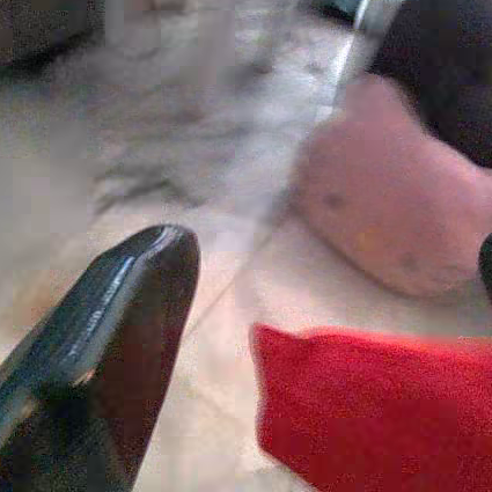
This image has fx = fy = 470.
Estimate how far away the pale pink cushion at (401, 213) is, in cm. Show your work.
Real size ~ 28.8 cm
Opposite edges: (361, 268), (451, 148)
Apparent size = sqrt((451 - 361)**2 + (268 - 148)**2) = 150 px
Distance = focal length * real size / apparent size = 470 * 28.8 / 150 = 90.2 cm
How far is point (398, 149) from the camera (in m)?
0.827
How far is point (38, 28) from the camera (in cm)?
82.9
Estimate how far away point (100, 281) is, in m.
0.071
